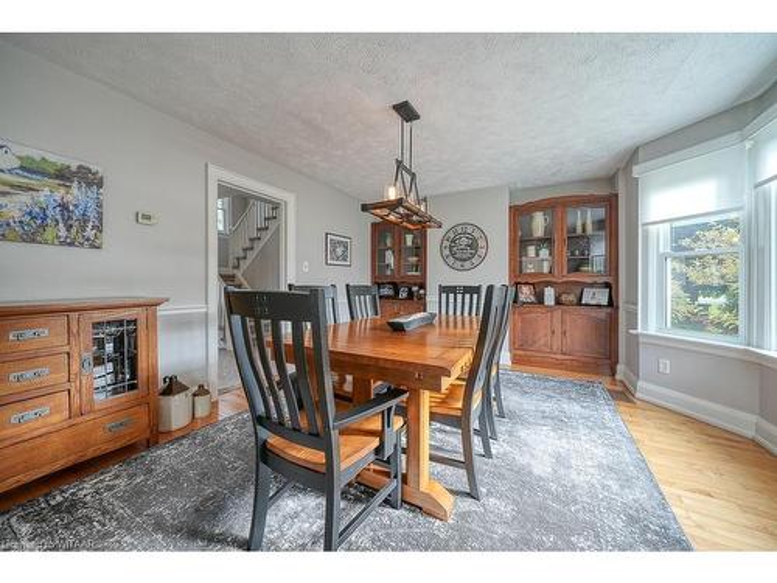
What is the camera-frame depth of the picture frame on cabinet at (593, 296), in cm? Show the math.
Edges: (581, 296), (609, 296)
Actual span across the view: about 34.9 cm
Apparent span = 609 - 581 = 28 px
Focal length: about 310 px
Depth = focal length * actual span / apparent span = 310 * 34.9 / 28 = 386.4 cm
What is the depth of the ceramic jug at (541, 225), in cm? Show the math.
Edges: (540, 210), (540, 237)
Actual span across the view: about 34.4 cm
Apparent span = 237 - 210 = 27 px
Depth = focal length * actual span / apparent span = 310 * 34.4 / 27 = 395.0 cm
